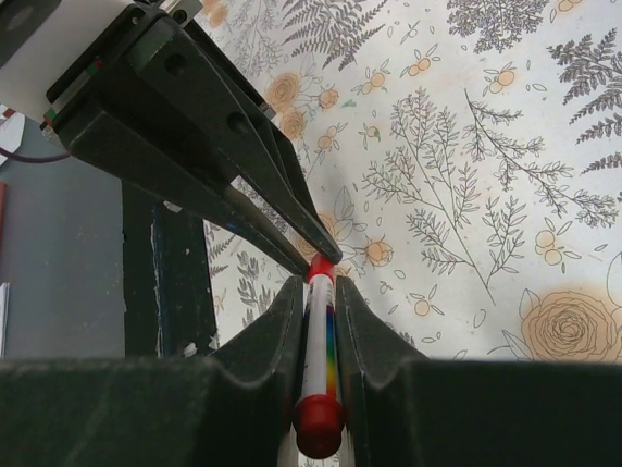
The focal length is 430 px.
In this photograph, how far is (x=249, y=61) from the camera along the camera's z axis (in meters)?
0.419

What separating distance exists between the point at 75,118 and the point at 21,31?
0.101 ft

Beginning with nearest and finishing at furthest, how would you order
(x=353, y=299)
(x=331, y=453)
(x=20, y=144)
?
(x=331, y=453)
(x=353, y=299)
(x=20, y=144)

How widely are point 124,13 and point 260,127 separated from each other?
0.248ft

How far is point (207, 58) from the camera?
0.547 feet

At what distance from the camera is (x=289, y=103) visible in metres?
0.367

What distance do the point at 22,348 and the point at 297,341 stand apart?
1.929 feet

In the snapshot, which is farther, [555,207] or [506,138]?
[506,138]

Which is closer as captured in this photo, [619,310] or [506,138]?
[619,310]

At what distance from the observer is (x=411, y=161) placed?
11.01 inches

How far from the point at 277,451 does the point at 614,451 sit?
0.158 feet

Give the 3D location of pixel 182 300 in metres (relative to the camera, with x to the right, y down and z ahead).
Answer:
(-0.114, 0.060, 0.384)

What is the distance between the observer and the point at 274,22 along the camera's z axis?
1.354 feet

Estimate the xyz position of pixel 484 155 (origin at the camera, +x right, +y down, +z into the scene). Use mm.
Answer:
(104, -47, 251)

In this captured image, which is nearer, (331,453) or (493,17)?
(331,453)

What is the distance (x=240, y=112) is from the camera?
174 millimetres

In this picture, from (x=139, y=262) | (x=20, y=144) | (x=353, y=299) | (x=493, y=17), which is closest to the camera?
(x=353, y=299)

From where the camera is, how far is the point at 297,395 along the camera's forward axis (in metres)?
0.092

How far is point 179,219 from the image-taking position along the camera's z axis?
1.370ft

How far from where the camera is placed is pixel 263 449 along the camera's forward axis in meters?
0.058

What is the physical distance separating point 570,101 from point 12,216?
2.549 feet

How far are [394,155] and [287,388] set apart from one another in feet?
0.770

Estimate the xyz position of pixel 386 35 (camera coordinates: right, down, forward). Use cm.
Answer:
(5.8, -15.1, 32.3)
